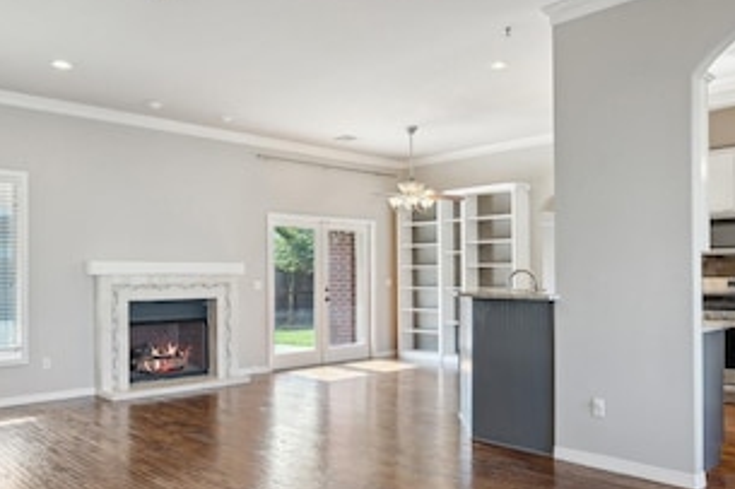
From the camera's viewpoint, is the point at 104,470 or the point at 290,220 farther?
the point at 290,220

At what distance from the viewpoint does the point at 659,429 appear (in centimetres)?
402

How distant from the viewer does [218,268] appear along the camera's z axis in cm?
819

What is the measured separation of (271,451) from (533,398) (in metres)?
1.98

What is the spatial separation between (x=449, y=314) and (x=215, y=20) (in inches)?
239

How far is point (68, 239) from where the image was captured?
7156 mm

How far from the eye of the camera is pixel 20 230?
268 inches

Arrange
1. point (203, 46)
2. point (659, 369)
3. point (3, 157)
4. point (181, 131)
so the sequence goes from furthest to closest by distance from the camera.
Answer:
point (181, 131) > point (3, 157) > point (203, 46) > point (659, 369)

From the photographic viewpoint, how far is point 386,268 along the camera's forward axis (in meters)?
10.6

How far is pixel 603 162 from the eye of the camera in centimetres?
439

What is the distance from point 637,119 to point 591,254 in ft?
2.95

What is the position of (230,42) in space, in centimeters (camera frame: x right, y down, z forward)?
(-109, -159, 542)

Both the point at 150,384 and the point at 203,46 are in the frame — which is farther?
the point at 150,384

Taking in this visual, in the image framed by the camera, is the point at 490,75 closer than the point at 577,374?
No

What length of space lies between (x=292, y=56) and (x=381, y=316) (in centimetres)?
549

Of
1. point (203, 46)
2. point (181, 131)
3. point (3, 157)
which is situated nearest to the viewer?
point (203, 46)

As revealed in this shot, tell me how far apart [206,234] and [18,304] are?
2.35 meters

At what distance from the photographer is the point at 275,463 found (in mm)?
4579

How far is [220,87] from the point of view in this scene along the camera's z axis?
6.70m

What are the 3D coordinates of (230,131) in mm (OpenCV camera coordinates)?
(-1742, -1411, 8577)

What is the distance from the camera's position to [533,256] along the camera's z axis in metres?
9.22

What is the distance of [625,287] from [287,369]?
5819 mm

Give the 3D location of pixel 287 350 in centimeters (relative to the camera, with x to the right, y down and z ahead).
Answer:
(-112, 152, 929)
